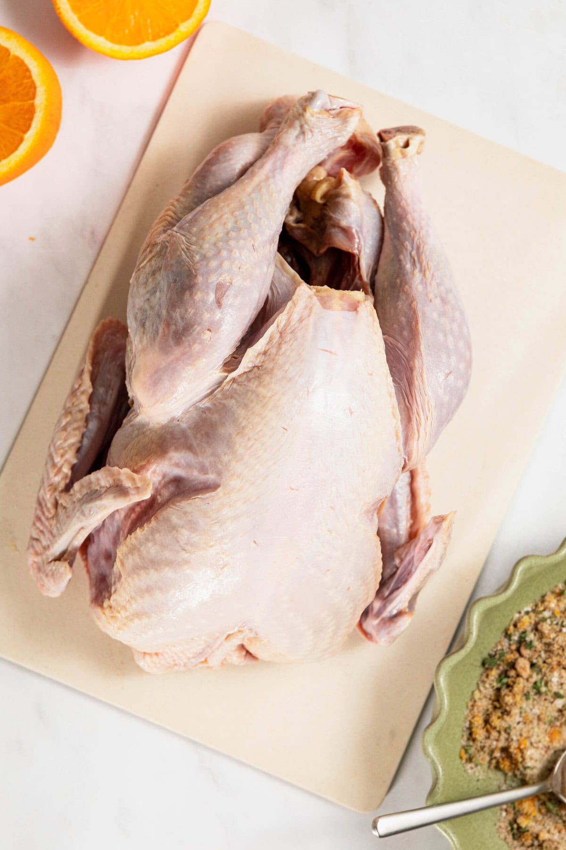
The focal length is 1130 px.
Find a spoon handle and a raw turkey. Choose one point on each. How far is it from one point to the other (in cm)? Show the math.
Spoon handle: pixel (450, 809), depth ≈ 65.2 cm
Raw turkey: pixel (266, 406), depth ≈ 57.7 cm
Gap across the image ≈ 25.4 cm
Depth gap = 65.2 − 57.7 = 7.5 cm
Straight-line distance = √(gap across the image² + depth gap²) = √(25.4² + 7.5²) = 26.5 cm
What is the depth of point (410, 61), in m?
0.73
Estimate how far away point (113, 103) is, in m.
0.72
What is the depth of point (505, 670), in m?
0.69
